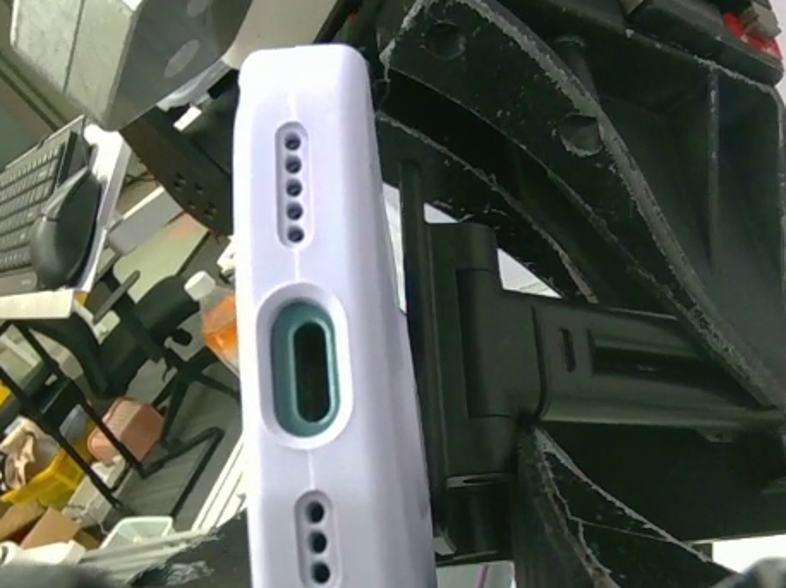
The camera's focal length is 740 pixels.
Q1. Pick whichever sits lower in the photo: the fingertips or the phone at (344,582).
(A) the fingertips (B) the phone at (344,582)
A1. B

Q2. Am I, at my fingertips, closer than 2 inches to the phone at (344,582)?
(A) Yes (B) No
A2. B

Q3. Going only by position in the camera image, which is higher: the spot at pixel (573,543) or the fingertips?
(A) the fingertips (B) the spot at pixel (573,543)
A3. A

